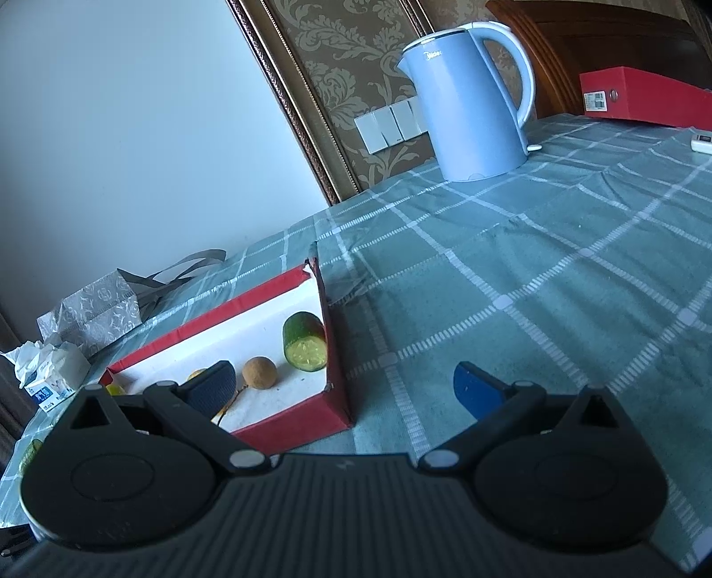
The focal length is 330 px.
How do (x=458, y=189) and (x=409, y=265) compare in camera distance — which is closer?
(x=409, y=265)

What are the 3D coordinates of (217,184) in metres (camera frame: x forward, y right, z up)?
(0.739, -0.306, 0.238)

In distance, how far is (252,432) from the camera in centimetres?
17.0

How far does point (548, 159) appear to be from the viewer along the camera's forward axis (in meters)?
0.405

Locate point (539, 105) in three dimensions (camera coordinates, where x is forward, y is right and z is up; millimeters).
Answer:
(660, 506, 460)

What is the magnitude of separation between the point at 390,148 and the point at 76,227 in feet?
2.903

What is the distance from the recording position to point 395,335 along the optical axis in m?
0.242

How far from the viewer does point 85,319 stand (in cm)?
52.0

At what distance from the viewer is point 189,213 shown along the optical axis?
0.755m

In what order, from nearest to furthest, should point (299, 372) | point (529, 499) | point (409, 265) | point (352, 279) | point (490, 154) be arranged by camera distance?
point (529, 499) → point (299, 372) → point (409, 265) → point (352, 279) → point (490, 154)

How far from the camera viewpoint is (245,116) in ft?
2.249

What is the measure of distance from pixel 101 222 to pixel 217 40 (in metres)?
0.564

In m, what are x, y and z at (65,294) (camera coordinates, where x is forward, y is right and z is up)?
(0.777, -0.881, -0.035)

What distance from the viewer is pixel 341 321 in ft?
0.945

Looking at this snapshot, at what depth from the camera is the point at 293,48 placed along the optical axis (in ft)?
1.930

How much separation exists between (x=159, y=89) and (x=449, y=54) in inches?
26.20

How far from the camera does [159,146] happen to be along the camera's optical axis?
2.226ft

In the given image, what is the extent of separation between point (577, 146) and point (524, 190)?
0.639 feet

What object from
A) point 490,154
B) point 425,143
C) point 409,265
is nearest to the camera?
point 409,265

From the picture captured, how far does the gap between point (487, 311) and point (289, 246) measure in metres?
0.393

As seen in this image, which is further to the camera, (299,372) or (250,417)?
(299,372)

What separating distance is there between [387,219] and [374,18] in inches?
21.09

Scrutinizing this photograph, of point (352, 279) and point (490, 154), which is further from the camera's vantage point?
point (490, 154)
